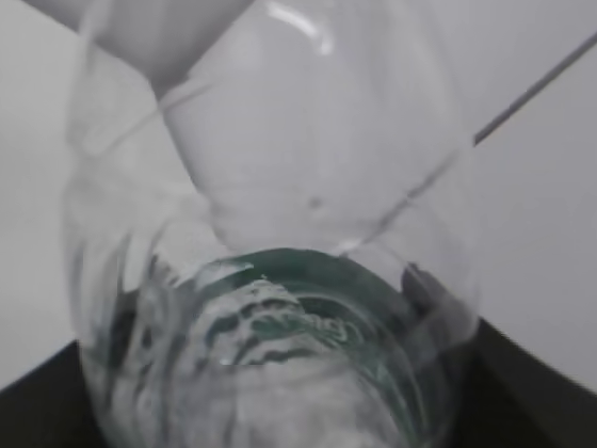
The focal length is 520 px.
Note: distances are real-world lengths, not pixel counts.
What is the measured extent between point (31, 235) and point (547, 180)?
0.334 metres

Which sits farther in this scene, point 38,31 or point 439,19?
point 38,31

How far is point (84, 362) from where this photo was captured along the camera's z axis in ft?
0.269

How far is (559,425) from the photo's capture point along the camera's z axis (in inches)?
2.63

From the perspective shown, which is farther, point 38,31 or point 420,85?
point 38,31

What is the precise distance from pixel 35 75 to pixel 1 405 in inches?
17.33

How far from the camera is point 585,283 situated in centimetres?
35.8

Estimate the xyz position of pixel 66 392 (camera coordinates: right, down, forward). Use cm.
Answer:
(-3.2, 2.3, 7.4)

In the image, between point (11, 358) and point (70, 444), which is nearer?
point (70, 444)

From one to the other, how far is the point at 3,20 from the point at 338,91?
32.5 cm

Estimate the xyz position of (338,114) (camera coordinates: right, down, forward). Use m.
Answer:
(0.025, -0.069, 0.326)

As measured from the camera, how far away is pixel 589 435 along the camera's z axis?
0.064m

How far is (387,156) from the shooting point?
1.089ft

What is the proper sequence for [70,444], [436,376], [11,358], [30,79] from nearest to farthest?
[70,444] → [436,376] → [11,358] → [30,79]

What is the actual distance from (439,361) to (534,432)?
0.034 metres

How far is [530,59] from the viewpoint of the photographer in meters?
0.308

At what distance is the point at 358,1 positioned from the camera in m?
0.296

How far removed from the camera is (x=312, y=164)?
1.099 feet

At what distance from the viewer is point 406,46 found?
1.001 ft

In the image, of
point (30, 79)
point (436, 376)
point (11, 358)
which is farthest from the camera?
point (30, 79)

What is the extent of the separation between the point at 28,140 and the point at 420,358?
382 mm

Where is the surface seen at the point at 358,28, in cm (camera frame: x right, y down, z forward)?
(3.5, -11.5, 30.3)

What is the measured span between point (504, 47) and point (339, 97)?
10.0 cm
